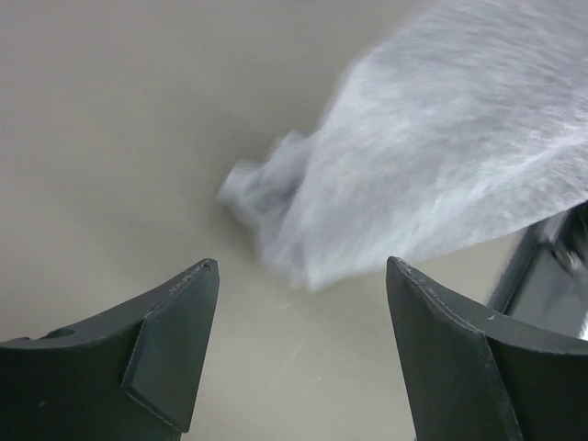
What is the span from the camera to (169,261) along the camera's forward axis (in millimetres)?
393

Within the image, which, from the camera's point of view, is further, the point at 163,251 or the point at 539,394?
the point at 163,251

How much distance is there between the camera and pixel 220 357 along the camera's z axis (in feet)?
1.275

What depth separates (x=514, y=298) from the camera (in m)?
0.512

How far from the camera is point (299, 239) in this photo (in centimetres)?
35.9

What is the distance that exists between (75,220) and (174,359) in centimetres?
34.3

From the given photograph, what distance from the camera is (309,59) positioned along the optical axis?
48.8cm

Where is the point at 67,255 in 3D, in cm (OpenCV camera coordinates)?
(-23.9, 3.6, 36.7)

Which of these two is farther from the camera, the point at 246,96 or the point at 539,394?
the point at 246,96

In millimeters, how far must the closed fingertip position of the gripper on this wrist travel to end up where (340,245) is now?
224

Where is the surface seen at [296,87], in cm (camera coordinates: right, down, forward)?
(-0.3, -17.7, 47.5)

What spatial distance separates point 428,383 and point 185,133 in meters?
0.395

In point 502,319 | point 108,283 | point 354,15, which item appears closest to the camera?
point 502,319

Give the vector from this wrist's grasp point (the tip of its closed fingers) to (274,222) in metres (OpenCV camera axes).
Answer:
(-0.025, -0.017, 0.204)

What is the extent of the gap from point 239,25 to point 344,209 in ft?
0.969

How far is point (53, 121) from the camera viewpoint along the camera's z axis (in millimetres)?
387

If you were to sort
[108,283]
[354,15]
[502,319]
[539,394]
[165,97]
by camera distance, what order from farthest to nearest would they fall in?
[354,15]
[165,97]
[108,283]
[502,319]
[539,394]

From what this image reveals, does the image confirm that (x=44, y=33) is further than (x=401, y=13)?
No

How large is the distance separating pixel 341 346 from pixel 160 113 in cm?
35.0

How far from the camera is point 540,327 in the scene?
0.512 meters

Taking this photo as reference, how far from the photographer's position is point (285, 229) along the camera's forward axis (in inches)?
14.02

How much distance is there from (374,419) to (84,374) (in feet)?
1.440

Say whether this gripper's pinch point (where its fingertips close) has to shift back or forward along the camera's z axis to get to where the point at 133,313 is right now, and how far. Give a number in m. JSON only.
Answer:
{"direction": "back", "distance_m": 0.061}

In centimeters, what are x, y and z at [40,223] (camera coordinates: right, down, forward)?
(-26.6, 0.3, 36.6)

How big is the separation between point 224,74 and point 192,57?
0.044 metres

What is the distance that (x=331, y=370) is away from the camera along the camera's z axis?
0.420 metres

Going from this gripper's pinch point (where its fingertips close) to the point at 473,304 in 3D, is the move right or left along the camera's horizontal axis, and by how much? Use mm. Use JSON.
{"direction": "right", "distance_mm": 45}
